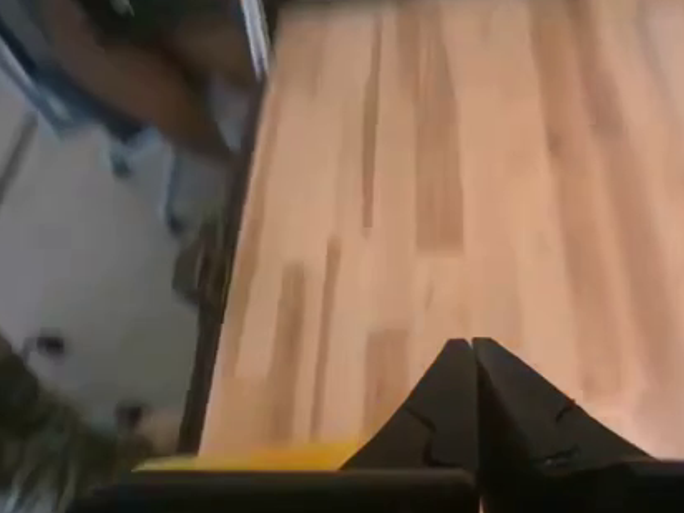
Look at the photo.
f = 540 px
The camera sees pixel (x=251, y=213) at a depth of 579 mm.
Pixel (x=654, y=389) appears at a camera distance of 377 mm.
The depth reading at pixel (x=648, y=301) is 410 mm.
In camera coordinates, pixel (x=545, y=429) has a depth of 64 mm.
